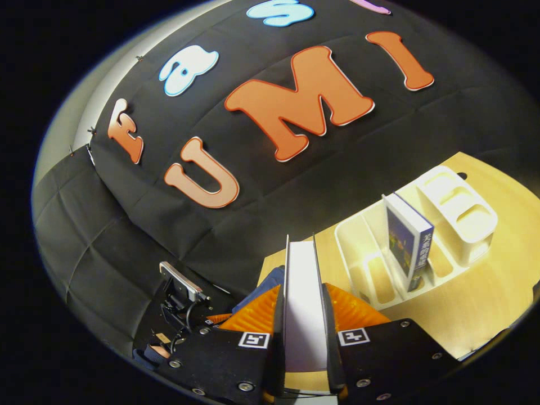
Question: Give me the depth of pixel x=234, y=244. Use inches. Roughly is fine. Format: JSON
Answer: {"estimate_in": 34}

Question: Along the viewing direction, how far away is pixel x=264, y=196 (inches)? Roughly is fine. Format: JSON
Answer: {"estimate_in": 27}

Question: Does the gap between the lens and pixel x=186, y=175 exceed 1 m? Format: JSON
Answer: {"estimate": false}

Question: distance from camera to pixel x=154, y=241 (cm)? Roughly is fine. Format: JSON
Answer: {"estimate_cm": 75}

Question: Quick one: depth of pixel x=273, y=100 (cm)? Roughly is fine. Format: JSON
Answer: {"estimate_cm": 44}

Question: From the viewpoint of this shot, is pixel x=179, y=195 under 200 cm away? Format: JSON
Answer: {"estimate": true}

